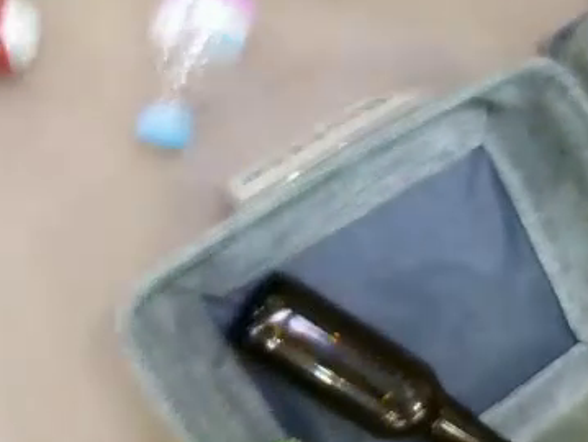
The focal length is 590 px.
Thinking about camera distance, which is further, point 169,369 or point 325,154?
point 325,154

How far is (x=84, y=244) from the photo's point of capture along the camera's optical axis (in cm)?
36.0

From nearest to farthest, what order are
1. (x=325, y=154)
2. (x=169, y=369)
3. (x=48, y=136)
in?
(x=169, y=369), (x=325, y=154), (x=48, y=136)

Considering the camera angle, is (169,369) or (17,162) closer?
(169,369)

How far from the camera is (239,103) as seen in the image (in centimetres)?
37.7

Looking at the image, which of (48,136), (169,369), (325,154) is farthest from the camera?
(48,136)

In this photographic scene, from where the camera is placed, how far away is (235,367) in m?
0.343

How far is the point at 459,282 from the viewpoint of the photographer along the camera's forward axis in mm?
377

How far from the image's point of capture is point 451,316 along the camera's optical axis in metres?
0.375

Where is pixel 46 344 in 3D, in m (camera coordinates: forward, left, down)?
(0.352, 0.160, 0.074)

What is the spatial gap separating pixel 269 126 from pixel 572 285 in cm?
23.1

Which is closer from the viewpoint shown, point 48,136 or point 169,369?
point 169,369

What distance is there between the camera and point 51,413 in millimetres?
348

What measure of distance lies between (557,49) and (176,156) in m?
0.277

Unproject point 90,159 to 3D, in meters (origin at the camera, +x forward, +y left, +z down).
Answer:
(0.365, 0.130, -0.041)

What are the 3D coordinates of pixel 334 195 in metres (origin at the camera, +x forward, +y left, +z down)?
(0.367, -0.025, -0.016)

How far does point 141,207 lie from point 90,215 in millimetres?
33

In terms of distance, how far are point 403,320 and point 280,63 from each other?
18.5 centimetres

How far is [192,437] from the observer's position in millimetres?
272

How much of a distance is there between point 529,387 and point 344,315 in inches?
6.04

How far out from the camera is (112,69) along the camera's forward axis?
37.1cm

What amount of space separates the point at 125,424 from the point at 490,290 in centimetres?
25.5

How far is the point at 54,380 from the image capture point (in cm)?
35.1
